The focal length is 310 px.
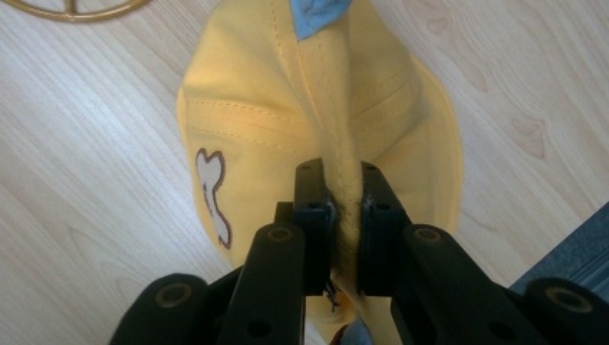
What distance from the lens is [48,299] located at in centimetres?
21.2

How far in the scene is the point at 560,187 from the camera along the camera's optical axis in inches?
9.29

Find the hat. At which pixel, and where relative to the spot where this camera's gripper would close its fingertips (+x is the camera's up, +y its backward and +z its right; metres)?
[343, 189], offset (0.004, 0.024, 0.002)

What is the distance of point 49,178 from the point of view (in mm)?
206

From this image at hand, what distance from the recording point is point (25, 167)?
20.4 cm

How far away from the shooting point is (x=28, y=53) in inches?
7.79

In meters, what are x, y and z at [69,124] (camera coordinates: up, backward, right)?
(0.032, -0.204, -0.154)

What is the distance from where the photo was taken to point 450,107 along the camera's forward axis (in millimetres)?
219

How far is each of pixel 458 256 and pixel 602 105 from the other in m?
0.264

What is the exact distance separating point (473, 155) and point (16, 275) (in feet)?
1.078

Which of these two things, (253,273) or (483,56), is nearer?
(253,273)

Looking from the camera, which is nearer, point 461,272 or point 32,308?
point 461,272

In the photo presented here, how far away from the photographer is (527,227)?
0.237 metres

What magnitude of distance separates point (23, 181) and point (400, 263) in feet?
0.804

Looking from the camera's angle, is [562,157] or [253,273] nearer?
[253,273]

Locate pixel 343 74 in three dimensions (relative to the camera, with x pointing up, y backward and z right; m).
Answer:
(0.028, -0.087, 0.011)

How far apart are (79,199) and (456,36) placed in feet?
0.928

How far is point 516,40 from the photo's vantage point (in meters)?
0.223
